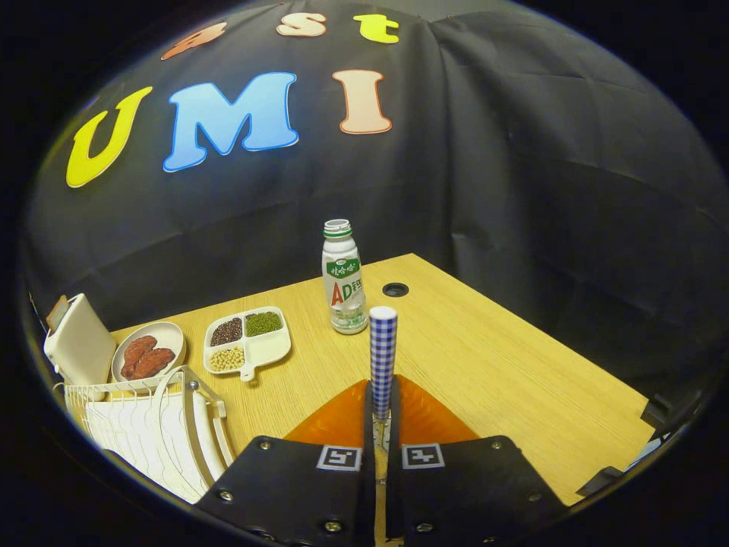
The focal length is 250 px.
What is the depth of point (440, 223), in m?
0.85
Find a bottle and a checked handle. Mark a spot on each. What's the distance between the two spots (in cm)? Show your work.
Bottle: at (343, 277), depth ≈ 33.9 cm
Checked handle: at (383, 351), depth ≈ 10.4 cm
Difference across the image ≈ 7.2 cm
Depth difference = 33.9 − 10.4 = 23.5 cm
Distance = √(difference across the image² + depth difference²) = √(7.2² + 23.5²) = 24.6 cm
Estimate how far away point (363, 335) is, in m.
0.40
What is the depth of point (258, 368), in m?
0.32
